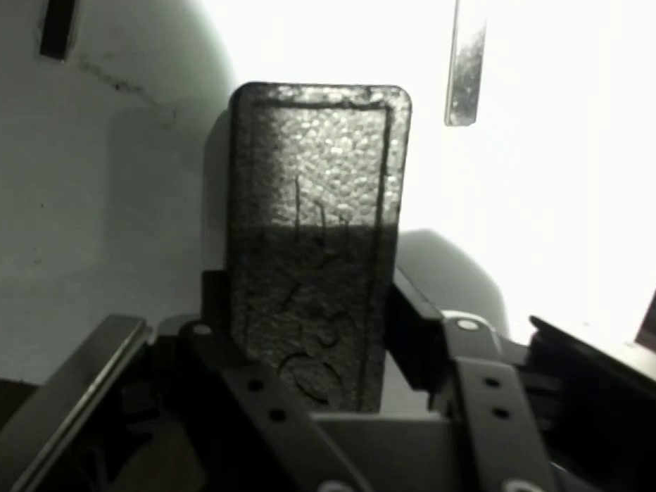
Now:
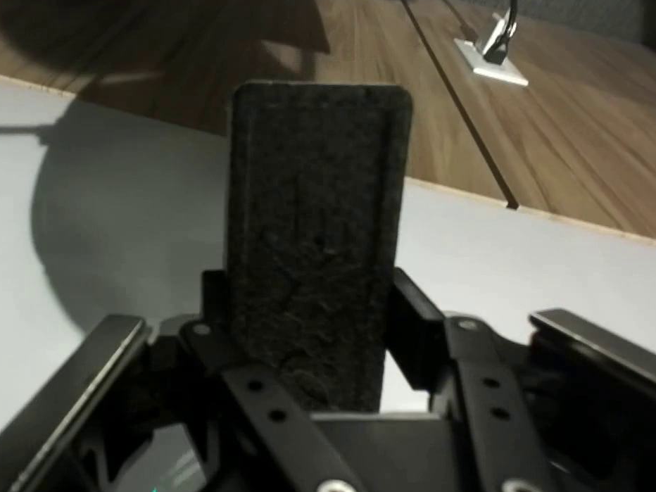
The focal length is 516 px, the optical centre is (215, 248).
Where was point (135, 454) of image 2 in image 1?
on the gripper
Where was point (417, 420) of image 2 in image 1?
on the gripper
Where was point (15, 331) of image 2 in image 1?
out of view
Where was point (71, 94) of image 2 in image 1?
out of view
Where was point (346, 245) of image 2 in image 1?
moved
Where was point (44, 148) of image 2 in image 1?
out of view
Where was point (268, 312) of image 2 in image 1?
moved
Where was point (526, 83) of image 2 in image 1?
hidden
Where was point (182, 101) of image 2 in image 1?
out of view
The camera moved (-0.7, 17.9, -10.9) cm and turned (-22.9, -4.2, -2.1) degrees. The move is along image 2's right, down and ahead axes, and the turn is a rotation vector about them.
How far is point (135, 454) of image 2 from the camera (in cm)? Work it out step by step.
Match in image 1: it moves with the camera, so can't triangulate
Depth ≈ 11.7 cm
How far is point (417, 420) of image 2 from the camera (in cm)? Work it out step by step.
Match in image 1: it moves with the camera, so can't triangulate
Depth ≈ 9.5 cm
